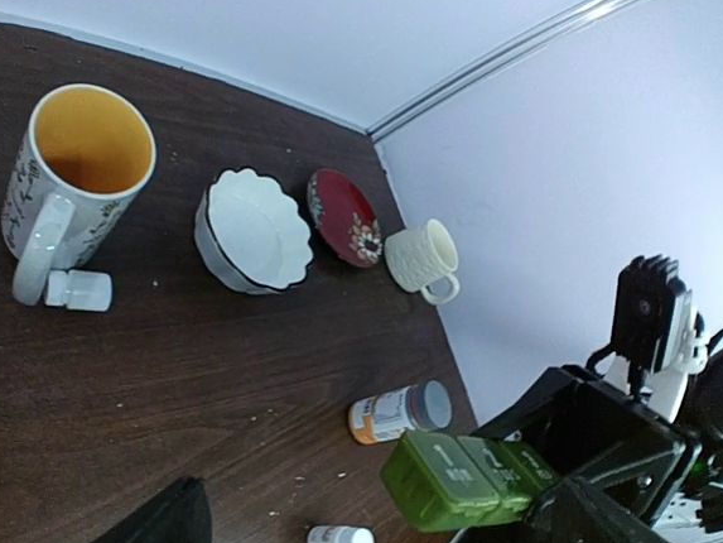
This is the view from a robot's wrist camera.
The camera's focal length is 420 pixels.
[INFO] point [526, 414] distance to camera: 0.19m.
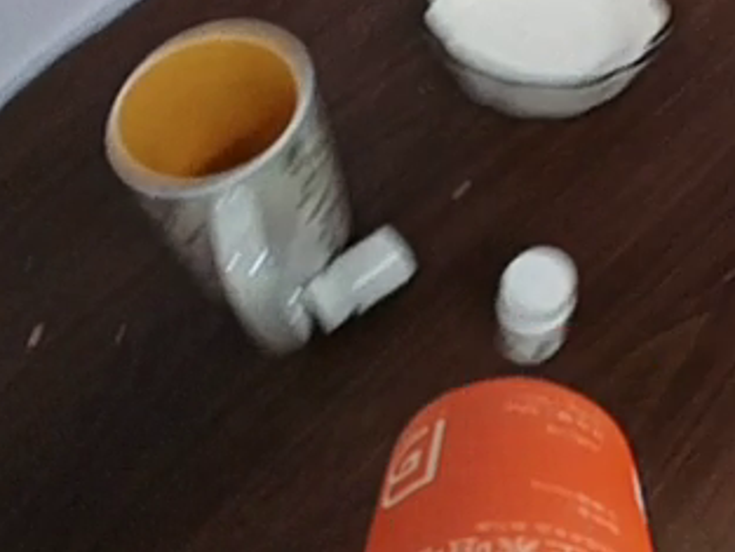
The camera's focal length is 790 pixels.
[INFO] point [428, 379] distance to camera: 0.38m.
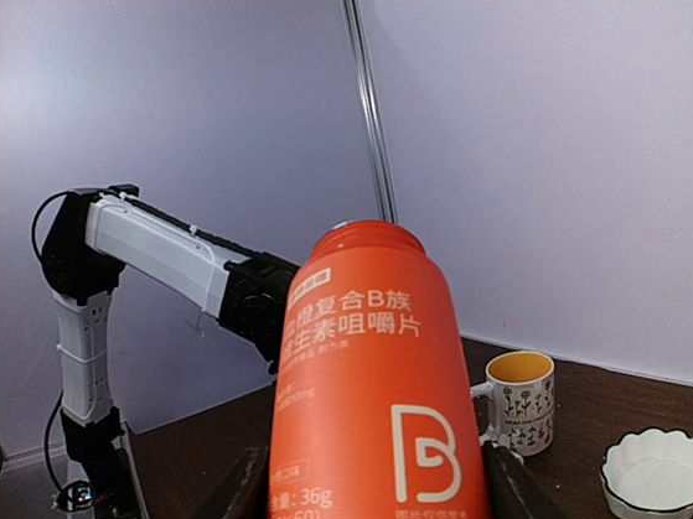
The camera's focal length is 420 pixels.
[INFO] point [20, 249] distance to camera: 0.61m.
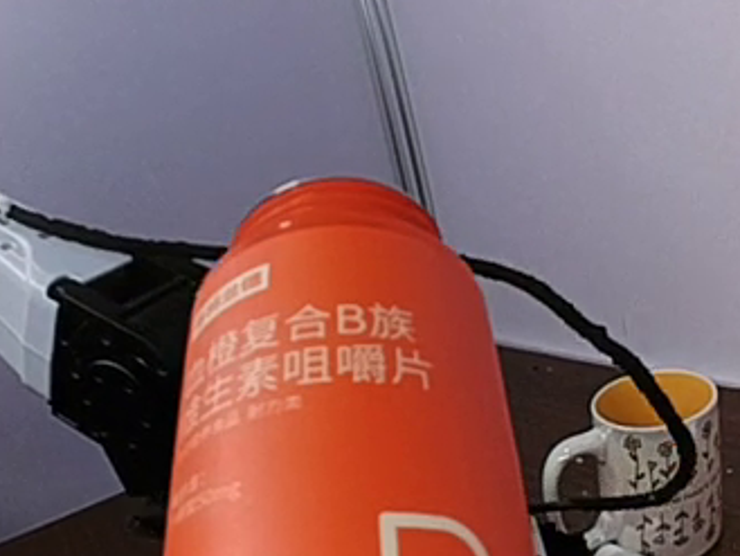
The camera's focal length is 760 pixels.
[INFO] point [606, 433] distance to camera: 0.48m.
